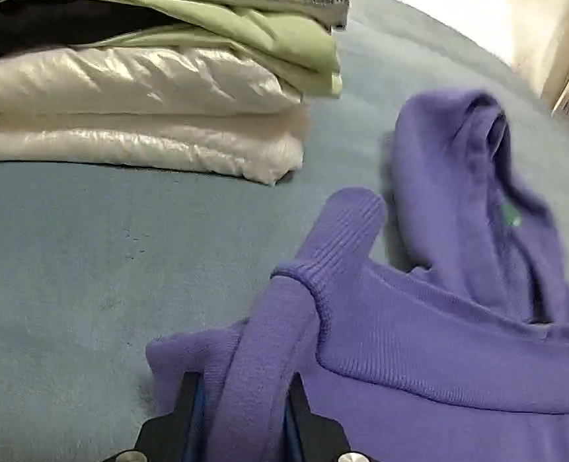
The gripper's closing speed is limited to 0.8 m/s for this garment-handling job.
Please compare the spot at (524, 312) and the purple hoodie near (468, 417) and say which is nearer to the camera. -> the purple hoodie near (468, 417)
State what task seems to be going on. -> The gripper seems to be handling a purple garment, possibly to fold it.
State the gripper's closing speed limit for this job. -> 0.8 m/s
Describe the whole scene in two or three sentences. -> A dark two-fingered gripper holds part of a purple garment with ribbed edging on a grayish-blue surface. A stack of folded items, including shiny off-white, light green and black ones, sits at the upper left. The rest of the purple garment spreads across the right side.
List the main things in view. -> Purple garment, stack of folded items, gripper fingers, grayish-blue surface
